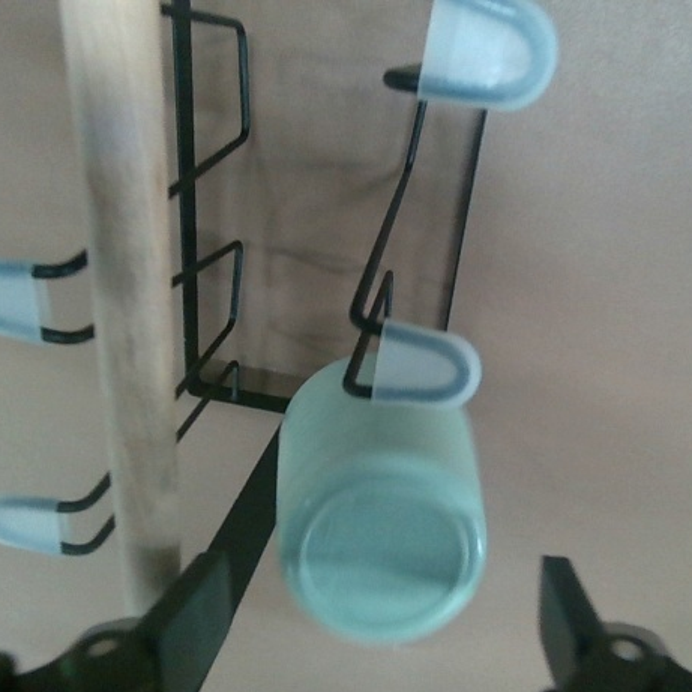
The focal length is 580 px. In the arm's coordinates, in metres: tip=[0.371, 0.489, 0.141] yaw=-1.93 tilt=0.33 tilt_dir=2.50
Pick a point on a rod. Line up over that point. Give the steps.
Rod: at (113, 48)
Spot straight below the gripper: (390, 574)
Error right in the picture ≈ -0.030 m
Error up in the picture ≈ 0.130 m
Picture right, in the arm's axes = (cos(yaw), sin(yaw)) = (cos(-1.93), sin(-1.93)) = (-0.352, -0.936)
Picture up, in the arm's axes = (-sin(yaw), cos(yaw)) = (0.936, -0.352)
Move = error right × picture right + error up × picture up = -0.030 × (-0.352, -0.936) + 0.130 × (0.936, -0.352) = (0.132, -0.018) m
Goal = tip + move = (0.371, 0.489) + (0.132, -0.018) = (0.503, 0.471) m
Length of the move = √(0.132² + (-0.018)²) = 0.133 m
Lined up to begin with (within 0.02 m)? 0.133 ≥ 0.02, so no
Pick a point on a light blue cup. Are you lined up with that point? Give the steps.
Light blue cup: at (380, 494)
Spot straight below the gripper: (390, 574)
Error right in the picture ≈ 0.000 m
Error up in the picture ≈ 0.036 m
Picture right, in the arm's axes = (cos(yaw), sin(yaw)) = (cos(-1.93), sin(-1.93)) = (-0.352, -0.936)
Picture up, in the arm's axes = (-sin(yaw), cos(yaw)) = (0.936, -0.352)
Move = error right × picture right + error up × picture up = 0.000 × (-0.352, -0.936) + 0.036 × (0.936, -0.352) = (0.034, -0.013) m
Goal = tip + move = (0.371, 0.489) + (0.034, -0.013) = (0.405, 0.476) m
Length of the move = √(0.034² + (-0.013)²) = 0.036 m
Lined up (within 0.02 m)? 0.036 ≥ 0.02, so no
